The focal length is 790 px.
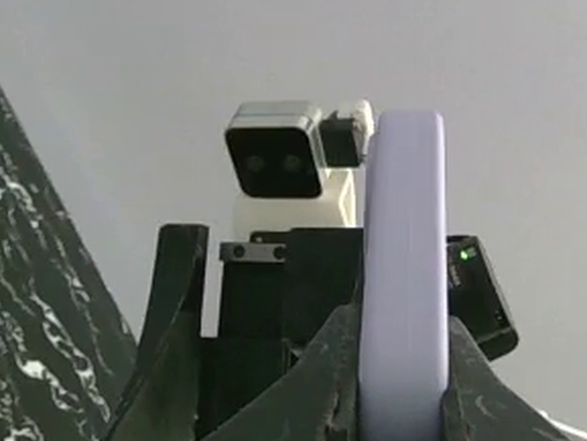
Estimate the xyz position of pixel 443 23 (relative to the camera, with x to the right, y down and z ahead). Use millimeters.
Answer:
(153, -200, 791)

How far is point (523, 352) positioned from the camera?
0.911 metres

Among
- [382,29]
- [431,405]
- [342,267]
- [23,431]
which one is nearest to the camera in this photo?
[431,405]

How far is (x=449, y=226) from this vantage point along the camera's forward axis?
86.6cm

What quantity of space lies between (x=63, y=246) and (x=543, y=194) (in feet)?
1.617

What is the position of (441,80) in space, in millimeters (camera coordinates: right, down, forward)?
(154, -145, 811)

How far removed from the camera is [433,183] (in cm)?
12.9

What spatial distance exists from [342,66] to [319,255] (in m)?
0.492

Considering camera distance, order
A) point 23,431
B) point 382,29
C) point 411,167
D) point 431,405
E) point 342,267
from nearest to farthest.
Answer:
1. point 431,405
2. point 411,167
3. point 342,267
4. point 23,431
5. point 382,29

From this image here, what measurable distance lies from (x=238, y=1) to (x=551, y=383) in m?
0.564

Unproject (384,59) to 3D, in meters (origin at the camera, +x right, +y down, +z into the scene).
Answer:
(0.095, -0.165, 0.811)

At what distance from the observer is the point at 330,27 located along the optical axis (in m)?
0.805

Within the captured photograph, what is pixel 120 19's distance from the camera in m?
0.823

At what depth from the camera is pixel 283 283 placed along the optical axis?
0.364 metres

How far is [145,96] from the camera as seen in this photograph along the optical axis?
848 millimetres

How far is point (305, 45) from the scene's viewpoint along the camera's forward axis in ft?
2.673

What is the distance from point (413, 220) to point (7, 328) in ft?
1.932

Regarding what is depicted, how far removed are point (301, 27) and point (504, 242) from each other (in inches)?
12.62

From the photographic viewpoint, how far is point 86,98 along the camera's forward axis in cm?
85.4

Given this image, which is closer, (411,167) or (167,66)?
(411,167)

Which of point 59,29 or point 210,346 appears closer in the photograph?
point 210,346

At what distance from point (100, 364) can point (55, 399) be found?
8.9 centimetres
